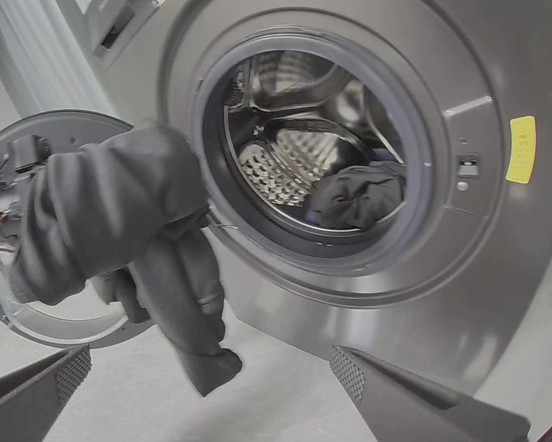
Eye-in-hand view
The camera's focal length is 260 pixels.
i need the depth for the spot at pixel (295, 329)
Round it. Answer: Its depth is about 55 centimetres.
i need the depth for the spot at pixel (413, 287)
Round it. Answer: Its depth is about 32 centimetres.
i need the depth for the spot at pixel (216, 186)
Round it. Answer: Its depth is about 41 centimetres.
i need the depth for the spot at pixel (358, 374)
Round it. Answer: Its depth is about 9 centimetres.
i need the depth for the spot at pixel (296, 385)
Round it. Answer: Its depth is about 53 centimetres.
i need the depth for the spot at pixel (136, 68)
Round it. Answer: Its depth is about 33 centimetres.
